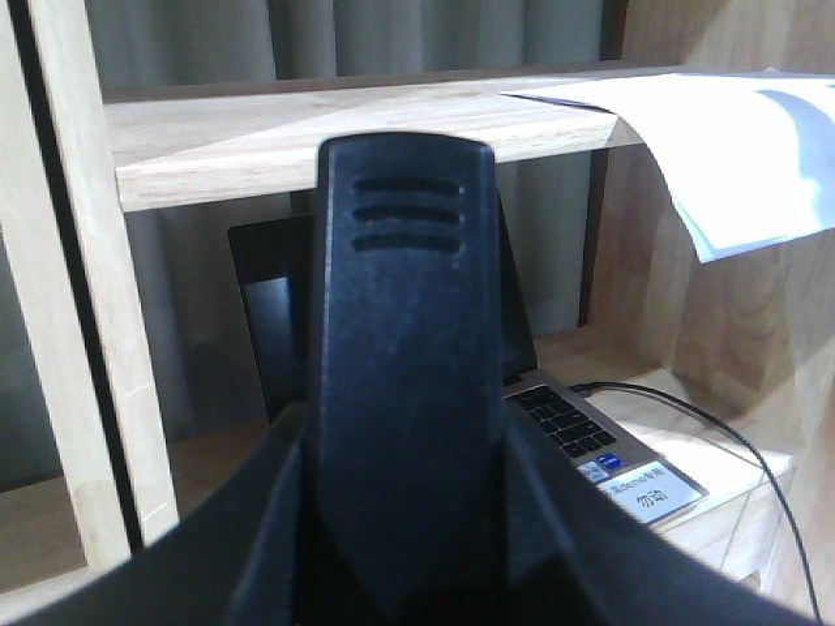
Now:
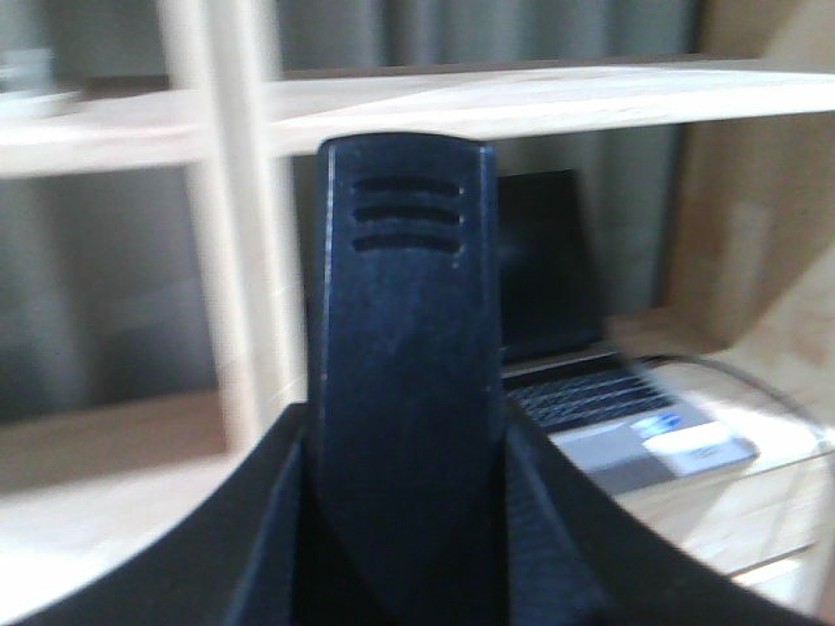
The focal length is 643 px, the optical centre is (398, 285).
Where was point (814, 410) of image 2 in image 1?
[753, 433]
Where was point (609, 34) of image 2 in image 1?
[523, 40]
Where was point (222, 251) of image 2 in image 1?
[55, 346]
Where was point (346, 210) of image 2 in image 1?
moved
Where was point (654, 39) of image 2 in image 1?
[569, 46]
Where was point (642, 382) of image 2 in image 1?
[581, 416]
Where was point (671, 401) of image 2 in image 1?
[612, 435]
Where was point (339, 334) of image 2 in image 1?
moved
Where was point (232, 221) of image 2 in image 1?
[68, 304]
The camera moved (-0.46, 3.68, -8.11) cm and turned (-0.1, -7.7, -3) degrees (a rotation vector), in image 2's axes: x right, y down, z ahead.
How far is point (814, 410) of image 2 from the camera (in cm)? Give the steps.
Same point in image 1: (753, 433)
Lens distortion: small
Corrected for the turn = (753, 433) rotated by (0.1, 7.7, 3) degrees = (866, 467)
Disparity in y = 467 − 410 = 57 px
Pixels from centre = 467 − 285 = 182 px
Depth = (focal length × move down − pixels from centre × move ahead) / disparity = (643 × 3.68 − 182 × (-8.11)) / 57 = (2366.24 − (-1476.02)) / 57 = 3842.26 / 57 = 67.4 cm
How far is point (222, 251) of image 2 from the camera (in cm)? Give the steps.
Same point in image 1: (55, 346)
Lens distortion: small
Corrected for the turn = (55, 346) rotated by (0.1, 7.7, 3) degrees = (157, 327)
Disparity in y = 327 − 251 = 76 px
Pixels from centre = 327 − 285 = 42 px
Depth = (focal length × move down − pixels from centre × move ahead) / disparity = (643 × 3.68 − 42 × (-8.11)) / 76 = (2366.24 − (-340.62)) / 76 = 2706.86 / 76 = 35.6 cm
